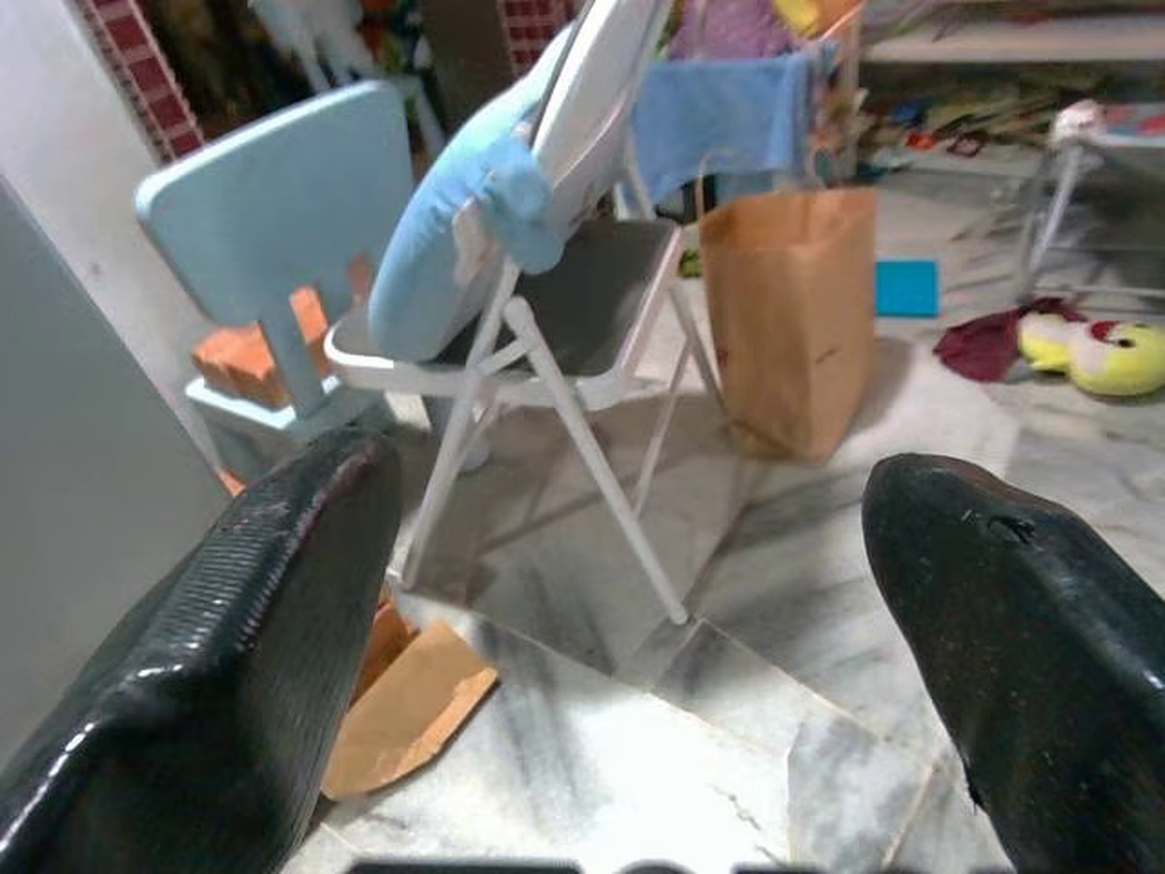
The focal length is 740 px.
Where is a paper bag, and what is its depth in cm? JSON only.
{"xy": [787, 255], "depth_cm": 96.6}
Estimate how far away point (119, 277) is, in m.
1.044
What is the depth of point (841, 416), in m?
1.147
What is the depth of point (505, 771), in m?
0.876
